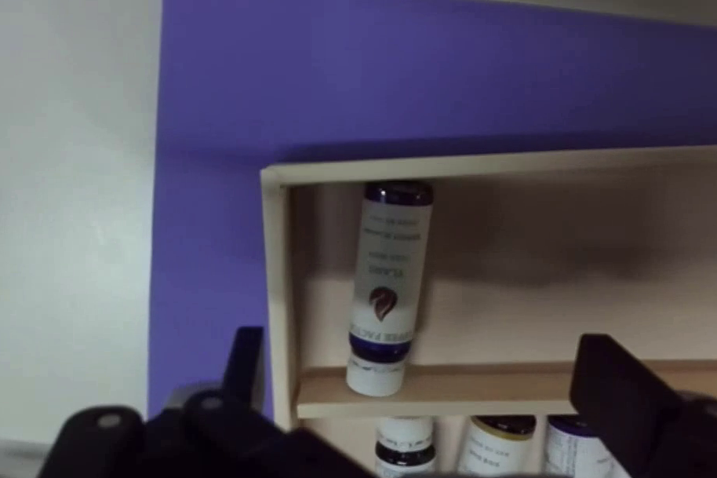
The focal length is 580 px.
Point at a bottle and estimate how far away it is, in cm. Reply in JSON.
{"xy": [396, 198], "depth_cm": 19.1}
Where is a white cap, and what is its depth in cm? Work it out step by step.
Position in the image: (372, 379)
Edges: (347, 373), (401, 380)
Size in pixels = sqrt((401 - 347)**2 + (380 - 373)**2) = 54 px
Physical size ~ 2.0 cm
Depth = focal length * physical size / size in pixels = 580 * 2.0 / 54 = 21.5 cm
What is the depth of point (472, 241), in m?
0.217
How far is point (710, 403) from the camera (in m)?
0.118
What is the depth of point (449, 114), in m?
0.209
